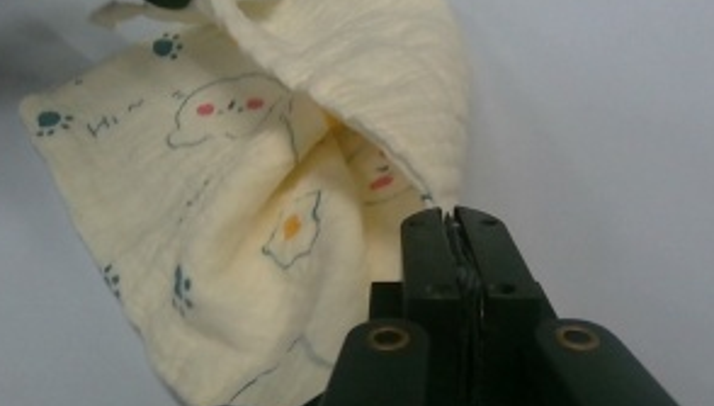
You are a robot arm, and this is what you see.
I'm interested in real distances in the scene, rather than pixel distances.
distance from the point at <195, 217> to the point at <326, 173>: 5.2 cm
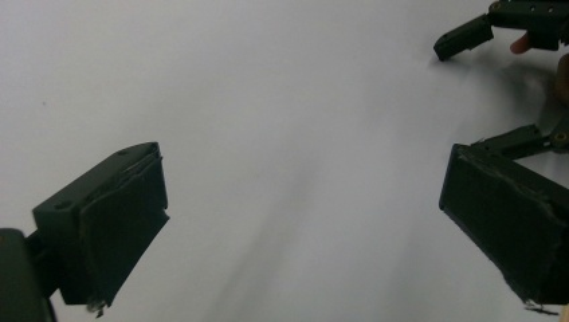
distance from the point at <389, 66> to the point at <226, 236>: 19.1 cm
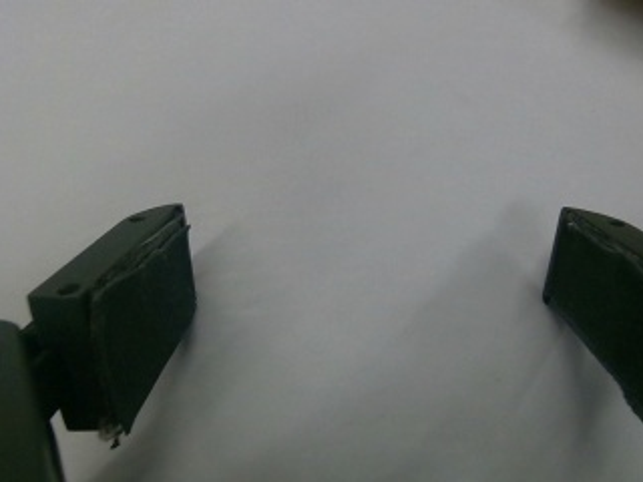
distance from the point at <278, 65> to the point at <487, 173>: 7.1 cm
